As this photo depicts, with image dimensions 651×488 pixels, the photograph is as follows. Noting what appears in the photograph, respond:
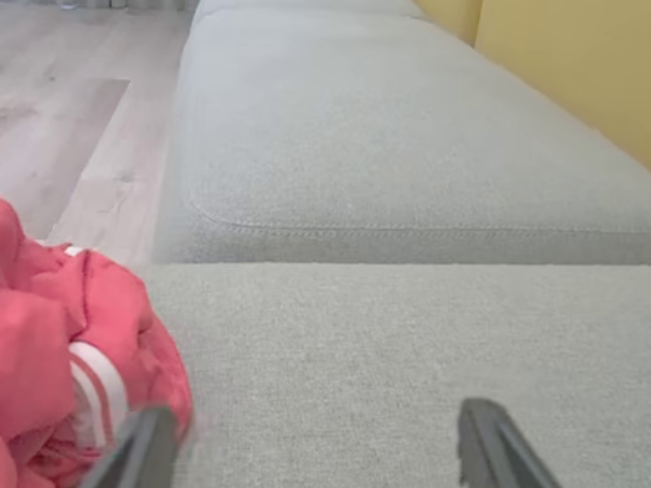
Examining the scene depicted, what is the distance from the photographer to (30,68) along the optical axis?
245.6 centimetres

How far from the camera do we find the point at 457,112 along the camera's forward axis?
88.7 cm

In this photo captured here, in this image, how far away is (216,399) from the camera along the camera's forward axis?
34.2cm

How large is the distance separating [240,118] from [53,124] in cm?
127.0

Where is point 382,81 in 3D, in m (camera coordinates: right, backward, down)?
(0.075, -0.987, -0.208)

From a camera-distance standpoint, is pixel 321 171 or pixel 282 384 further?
pixel 321 171

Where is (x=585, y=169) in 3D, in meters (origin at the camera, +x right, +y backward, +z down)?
(0.272, -0.776, -0.075)

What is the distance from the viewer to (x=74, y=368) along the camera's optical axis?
26.7 centimetres

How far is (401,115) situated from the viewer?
2.818 ft

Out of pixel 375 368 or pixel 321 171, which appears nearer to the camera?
pixel 375 368

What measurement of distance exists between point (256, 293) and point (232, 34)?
3.026ft

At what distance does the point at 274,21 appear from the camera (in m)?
1.36

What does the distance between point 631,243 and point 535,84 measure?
65.9 cm

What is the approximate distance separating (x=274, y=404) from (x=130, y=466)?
10.16 inches

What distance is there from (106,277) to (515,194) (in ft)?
1.60

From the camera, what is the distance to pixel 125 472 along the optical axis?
0.09 metres

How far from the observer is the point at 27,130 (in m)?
1.89

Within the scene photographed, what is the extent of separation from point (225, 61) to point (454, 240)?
0.58 meters

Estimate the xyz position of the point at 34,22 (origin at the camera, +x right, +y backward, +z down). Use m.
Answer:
(-1.213, -3.137, -0.913)

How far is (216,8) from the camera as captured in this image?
5.596ft
